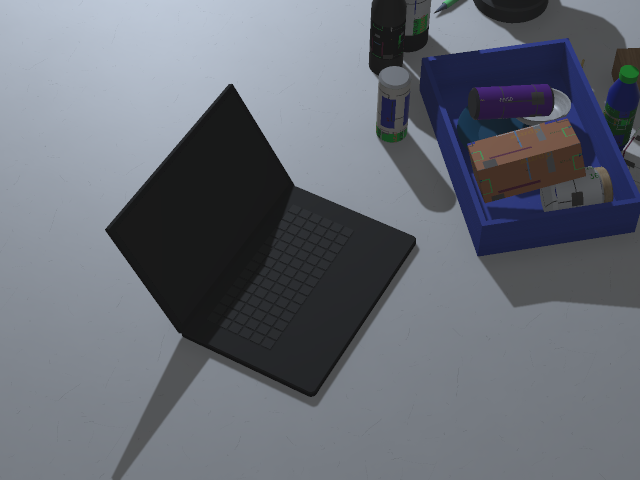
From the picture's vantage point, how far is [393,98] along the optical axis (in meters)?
2.296

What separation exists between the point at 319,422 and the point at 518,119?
2.147ft

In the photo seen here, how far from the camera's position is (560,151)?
2.178m

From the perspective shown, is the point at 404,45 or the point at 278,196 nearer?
the point at 278,196

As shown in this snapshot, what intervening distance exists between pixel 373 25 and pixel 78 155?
0.545 metres

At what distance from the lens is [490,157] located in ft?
7.232

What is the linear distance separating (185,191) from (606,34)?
2.920 ft

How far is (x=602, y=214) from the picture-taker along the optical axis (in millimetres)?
2209

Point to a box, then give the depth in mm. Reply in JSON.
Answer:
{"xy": [526, 159], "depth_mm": 2180}

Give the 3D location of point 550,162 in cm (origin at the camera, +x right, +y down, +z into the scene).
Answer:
(35.6, -12.0, 218.7)

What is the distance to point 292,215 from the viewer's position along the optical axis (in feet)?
7.422

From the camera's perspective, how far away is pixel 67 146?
7.784ft

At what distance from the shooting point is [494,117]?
2.318 meters

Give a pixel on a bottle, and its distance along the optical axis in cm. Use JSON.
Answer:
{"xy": [622, 105], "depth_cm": 228.7}

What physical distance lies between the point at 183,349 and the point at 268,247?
0.223 metres

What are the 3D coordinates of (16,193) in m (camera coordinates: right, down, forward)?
(-0.494, -0.076, 2.306)

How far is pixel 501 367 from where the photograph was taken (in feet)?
6.872

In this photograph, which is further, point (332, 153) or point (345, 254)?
point (332, 153)

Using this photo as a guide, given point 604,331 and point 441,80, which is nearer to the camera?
point 604,331
